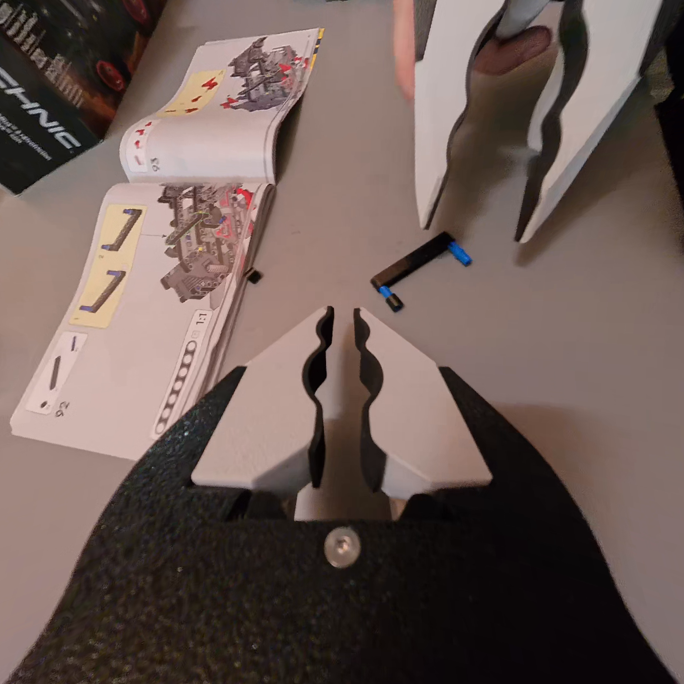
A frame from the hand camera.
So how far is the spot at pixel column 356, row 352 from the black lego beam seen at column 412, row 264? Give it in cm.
around 6.1 cm
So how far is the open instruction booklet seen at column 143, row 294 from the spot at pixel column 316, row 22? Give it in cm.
around 30.6 cm
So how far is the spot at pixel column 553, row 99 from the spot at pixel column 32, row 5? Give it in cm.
around 36.6 cm
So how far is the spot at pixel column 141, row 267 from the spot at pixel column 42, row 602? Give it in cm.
around 19.3 cm
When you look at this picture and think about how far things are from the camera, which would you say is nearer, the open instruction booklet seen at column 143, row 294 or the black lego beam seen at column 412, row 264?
the black lego beam
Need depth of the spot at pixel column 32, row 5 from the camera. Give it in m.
around 0.223 m
